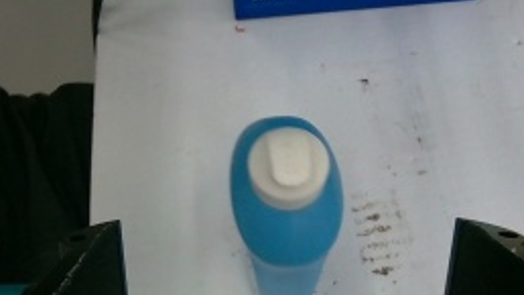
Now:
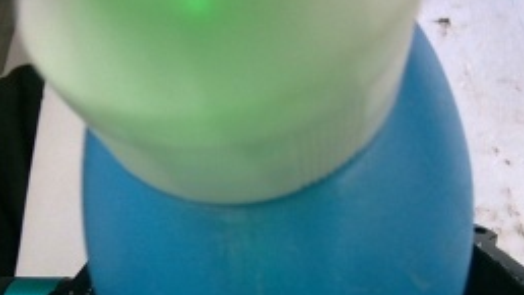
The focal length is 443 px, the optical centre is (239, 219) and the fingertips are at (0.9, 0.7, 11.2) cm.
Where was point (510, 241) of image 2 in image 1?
[392, 220]
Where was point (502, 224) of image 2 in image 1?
[389, 211]
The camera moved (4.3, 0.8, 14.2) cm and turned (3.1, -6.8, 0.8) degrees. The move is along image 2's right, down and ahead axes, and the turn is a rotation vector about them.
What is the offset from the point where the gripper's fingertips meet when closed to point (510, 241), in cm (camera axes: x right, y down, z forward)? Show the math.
Match in image 1: (392, 220)
Lens distortion: small
Without the rotation = (392, 220) rotated by (-3.1, 6.8, -0.8) degrees = (454, 242)
Shift in x = 454 - 510 = -56 px
Pixels from centre = 454 - 239 = 215 px
Depth = (focal length * move right - pixels from centre * move ahead) / shift = (443 * 4.3 - 215 * 14.2) / (-56) = (1904.9 - 3053) / (-56) = -1148.1 / (-56) = 20.5 cm
Right of the camera: about 12.7 cm
Down from the camera: about 1.0 cm
Offset = (right, down, depth) - fingertips = (12.7, 1.0, 20.5) - (0.9, 0.7, 11.2) = (11.8, 0.3, 9.3) cm
Is that point where the fingertips would close? no
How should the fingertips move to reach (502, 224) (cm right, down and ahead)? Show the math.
Match in image 1: (389, 211)
Lens distortion: small
Without the rotation = (389, 211) rotated by (-3.1, 6.8, -0.8) degrees = (450, 233)
Shift in x = 450 - 502 = -52 px
Pixels from centre = 450 - 239 = 211 px
Depth = (focal length * move right - pixels from centre * move ahead) / shift = (443 * 4.3 - 211 * 14.2) / (-52) = (1904.9 - 2996.2) / (-52) = -1091.3 / (-52) = 21.0 cm
Right of the camera = (x - centre x) * depth / focal length = (502 - 239) * 21.0 / 443 = 12.5 cm
Down from the camera = (y - centre y) * depth / focal length = (224 - 219) * 21.0 / 443 = 0.2 cm
Offset = (right, down, depth) - fingertips = (12.5, 0.2, 21.0) - (0.9, 0.7, 11.2) = (11.6, -0.5, 9.8) cm
Is that point where the fingertips would close? no
